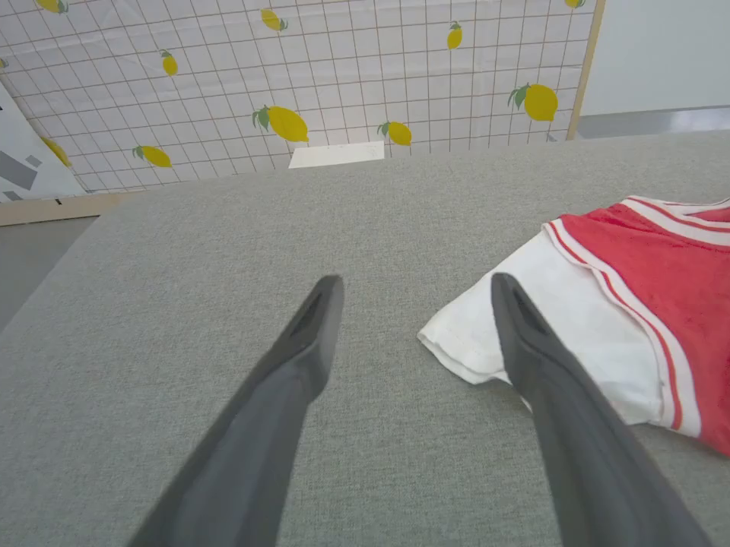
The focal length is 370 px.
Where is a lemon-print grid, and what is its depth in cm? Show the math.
Position in the image: (296, 76)
Opposite edges: (11, 96), (576, 96)
Span in the image = 576 - 11 = 565 px
Real span ~ 126.9 cm
Depth = focal length * real span / span in the image = 370 * 126.9 / 565 = 83.1 cm
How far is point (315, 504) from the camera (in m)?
0.17
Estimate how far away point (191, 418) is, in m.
0.20
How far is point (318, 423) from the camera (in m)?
0.19
